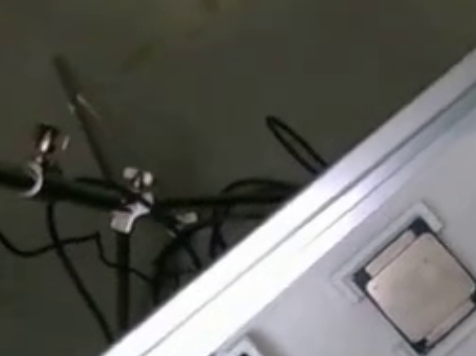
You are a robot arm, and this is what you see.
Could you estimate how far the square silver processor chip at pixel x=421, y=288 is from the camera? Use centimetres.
35.8 cm or so.
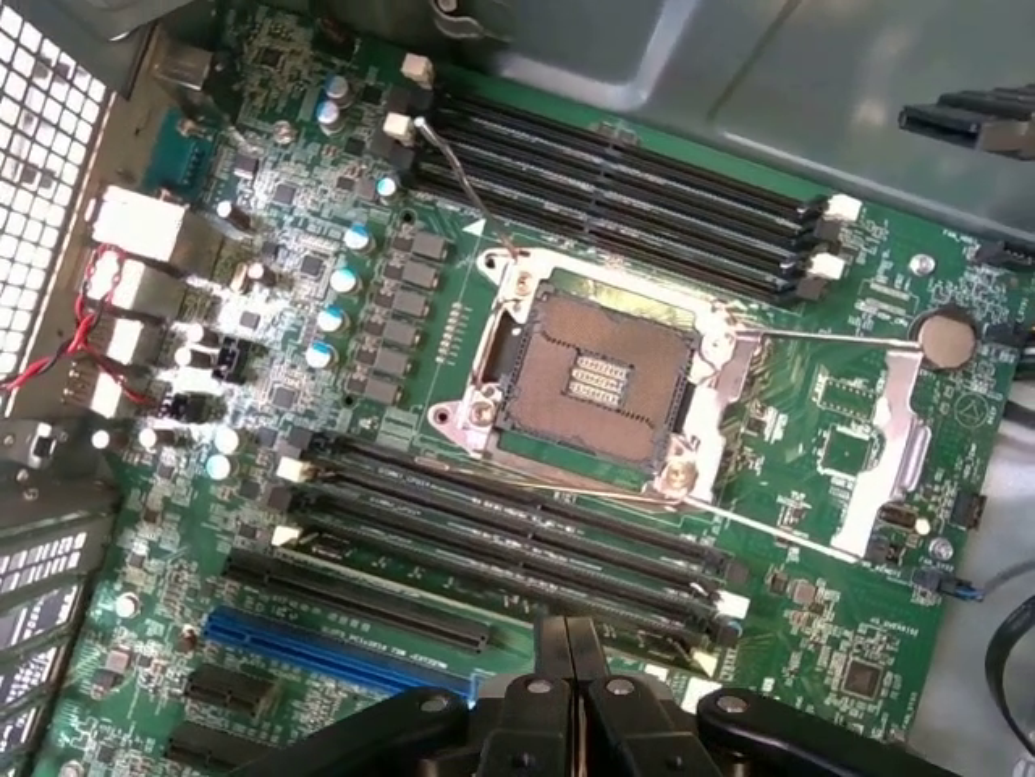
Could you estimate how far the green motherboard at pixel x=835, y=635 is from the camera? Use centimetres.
22.2 cm or so.
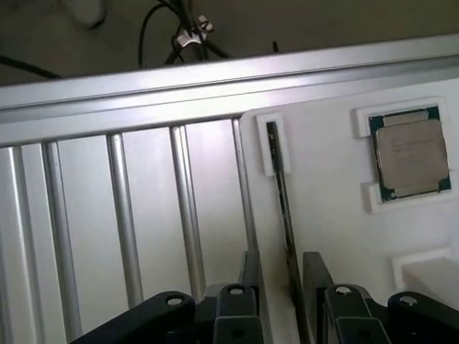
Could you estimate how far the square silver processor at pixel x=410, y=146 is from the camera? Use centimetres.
21.9 cm or so.
